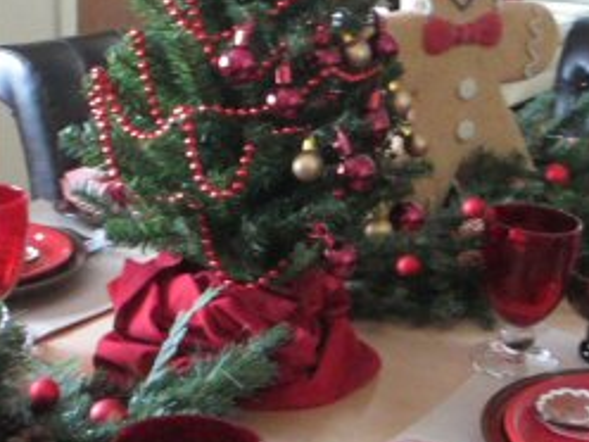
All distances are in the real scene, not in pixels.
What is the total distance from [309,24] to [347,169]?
133 mm

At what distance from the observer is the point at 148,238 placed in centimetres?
108

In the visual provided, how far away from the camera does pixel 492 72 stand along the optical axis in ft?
4.82

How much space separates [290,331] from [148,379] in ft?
0.48

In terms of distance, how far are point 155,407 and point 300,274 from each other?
24 cm

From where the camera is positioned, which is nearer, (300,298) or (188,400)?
(188,400)

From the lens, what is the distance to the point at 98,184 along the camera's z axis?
1160 mm

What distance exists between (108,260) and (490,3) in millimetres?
557

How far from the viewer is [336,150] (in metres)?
1.06

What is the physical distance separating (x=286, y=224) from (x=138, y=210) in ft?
0.47

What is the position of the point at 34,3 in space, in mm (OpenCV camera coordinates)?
(-762, -637, 3411)

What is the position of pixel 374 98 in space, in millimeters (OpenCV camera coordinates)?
(72, -112, 1086)

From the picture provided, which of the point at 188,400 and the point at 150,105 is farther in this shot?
the point at 150,105

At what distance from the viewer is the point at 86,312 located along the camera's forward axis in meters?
1.22

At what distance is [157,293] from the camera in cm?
106

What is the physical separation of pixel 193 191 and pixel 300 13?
186 millimetres

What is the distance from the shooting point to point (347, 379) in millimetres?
1061

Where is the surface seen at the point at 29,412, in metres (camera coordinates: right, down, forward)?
(-0.18, 0.13, 0.81)

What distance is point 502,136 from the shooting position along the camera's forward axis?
1486 mm

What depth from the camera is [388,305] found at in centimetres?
123
